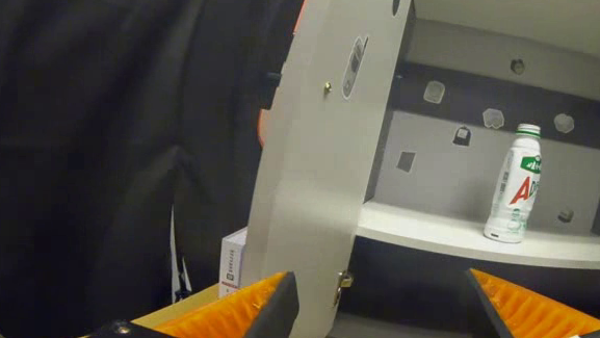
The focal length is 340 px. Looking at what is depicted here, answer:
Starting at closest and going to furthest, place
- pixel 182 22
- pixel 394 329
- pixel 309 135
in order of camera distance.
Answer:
pixel 309 135 < pixel 394 329 < pixel 182 22

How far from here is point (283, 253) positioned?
0.629ft

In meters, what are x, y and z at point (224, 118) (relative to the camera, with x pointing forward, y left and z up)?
(0.971, 0.232, 0.164)

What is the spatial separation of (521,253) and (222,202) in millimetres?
837

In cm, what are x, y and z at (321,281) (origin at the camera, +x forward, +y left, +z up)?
(29.7, -1.5, -12.0)

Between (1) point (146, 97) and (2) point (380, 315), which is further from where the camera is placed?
(1) point (146, 97)

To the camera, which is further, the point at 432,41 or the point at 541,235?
the point at 432,41

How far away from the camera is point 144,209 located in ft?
2.780

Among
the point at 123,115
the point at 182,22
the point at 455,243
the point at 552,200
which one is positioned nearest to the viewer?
the point at 455,243

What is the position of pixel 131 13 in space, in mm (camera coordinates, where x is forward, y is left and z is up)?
(648, 436, 387)

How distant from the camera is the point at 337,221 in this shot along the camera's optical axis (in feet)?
0.964

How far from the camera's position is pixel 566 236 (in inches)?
17.78

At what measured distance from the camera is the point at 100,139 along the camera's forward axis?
2.226ft

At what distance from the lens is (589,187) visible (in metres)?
0.480

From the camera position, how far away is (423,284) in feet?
1.916

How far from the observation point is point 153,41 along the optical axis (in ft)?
2.479

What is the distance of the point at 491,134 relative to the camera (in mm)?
552

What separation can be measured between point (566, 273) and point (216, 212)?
92.6cm

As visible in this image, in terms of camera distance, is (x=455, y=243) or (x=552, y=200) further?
(x=552, y=200)

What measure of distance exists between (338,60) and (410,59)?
479 mm

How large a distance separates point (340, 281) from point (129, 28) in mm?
746

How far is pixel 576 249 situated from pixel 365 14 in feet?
1.576

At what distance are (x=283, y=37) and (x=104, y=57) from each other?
20.19 inches
